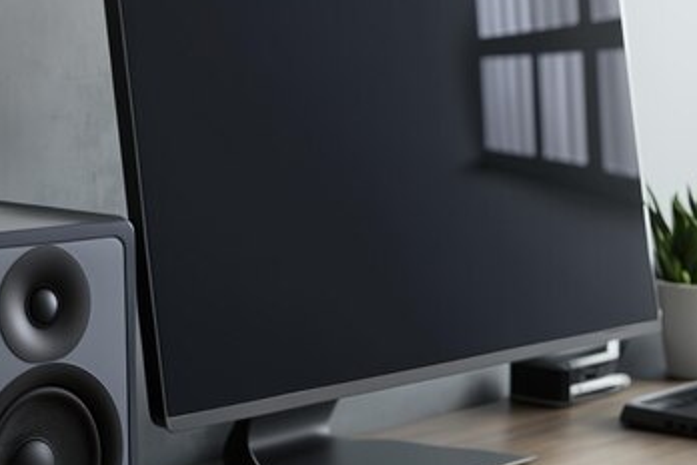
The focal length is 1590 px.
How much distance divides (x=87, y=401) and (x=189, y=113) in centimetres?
31

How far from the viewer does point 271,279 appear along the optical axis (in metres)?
1.55

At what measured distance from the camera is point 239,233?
4.99ft

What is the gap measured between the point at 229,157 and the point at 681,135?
1.18 metres

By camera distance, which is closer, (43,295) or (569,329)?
(43,295)

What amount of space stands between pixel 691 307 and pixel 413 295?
0.61m

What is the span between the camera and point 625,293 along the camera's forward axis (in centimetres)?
196

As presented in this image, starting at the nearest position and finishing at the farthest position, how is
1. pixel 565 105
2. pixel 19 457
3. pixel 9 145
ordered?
pixel 19 457 < pixel 9 145 < pixel 565 105

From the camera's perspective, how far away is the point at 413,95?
5.60 ft

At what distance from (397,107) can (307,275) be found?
0.22 meters

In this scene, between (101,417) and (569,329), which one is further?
(569,329)

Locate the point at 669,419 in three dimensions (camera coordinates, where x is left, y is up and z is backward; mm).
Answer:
(-381, -222, -1911)

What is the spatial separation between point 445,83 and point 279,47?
0.80 feet

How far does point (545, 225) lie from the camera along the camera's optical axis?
1855 mm

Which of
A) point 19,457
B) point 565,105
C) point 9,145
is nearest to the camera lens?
point 19,457

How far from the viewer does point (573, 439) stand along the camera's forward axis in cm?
189

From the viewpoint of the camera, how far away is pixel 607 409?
80.3 inches

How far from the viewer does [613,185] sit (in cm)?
197

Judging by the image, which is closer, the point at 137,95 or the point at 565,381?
the point at 137,95

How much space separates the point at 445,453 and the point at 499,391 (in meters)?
0.39

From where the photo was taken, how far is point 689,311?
7.08 ft

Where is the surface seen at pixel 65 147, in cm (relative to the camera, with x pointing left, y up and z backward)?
(30, 9, -168)

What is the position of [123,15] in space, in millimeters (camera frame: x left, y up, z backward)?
(203, 196, -1435)
